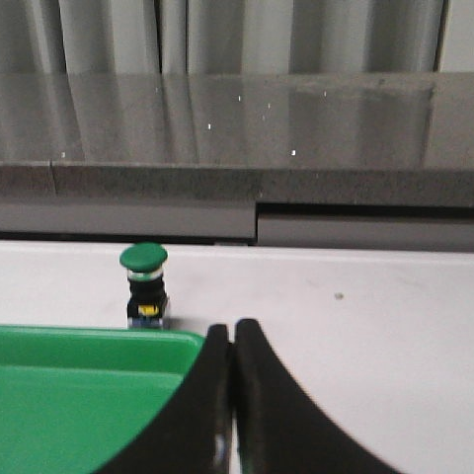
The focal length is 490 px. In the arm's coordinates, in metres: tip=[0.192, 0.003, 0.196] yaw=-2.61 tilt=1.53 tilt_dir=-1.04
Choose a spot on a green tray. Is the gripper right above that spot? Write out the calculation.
Green tray: pixel (13, 399)
Spot straight below the gripper: below the image
Gap right in the image ≈ -0.166 m
Gap up in the image ≈ 0.183 m
Image right, in the arm's axes = (cos(yaw), sin(yaw)) = (cos(-2.61), sin(-2.61)) = (-0.862, -0.507)
Image up, in the arm's axes = (-sin(yaw), cos(yaw)) = (0.507, -0.862)
Move = gap right × image right + gap up × image up = -0.166 × (-0.862, -0.507) + 0.183 × (0.507, -0.862) = (0.236, -0.074) m
Goal = tip + move = (0.192, 0.003) + (0.236, -0.074) = (0.428, -0.071) m
Distance to move = √(0.236² + (-0.074)²) = 0.247 m
Lined up (within 0.02 m)? 0.247 ≥ 0.02, so no
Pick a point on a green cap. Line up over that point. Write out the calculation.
Green cap: pixel (145, 257)
Spot straight below the gripper: below the image
Gap right in the image ≈ -0.074 m
Gap up in the image ≈ 0.251 m
Image right, in the arm's axes = (cos(yaw), sin(yaw)) = (cos(-2.61), sin(-2.61)) = (-0.862, -0.507)
Image up, in the arm's axes = (-sin(yaw), cos(yaw)) = (0.507, -0.862)
Move = gap right × image right + gap up × image up = -0.074 × (-0.862, -0.507) + 0.251 × (0.507, -0.862) = (0.191, -0.179) m
Goal = tip + move = (0.192, 0.003) + (0.191, -0.179) = (0.383, -0.176) m
Distance to move = √(0.191² + (-0.179)²) = 0.262 m
Already lined up (within 0.02 m)? 0.262 ≥ 0.02, so no
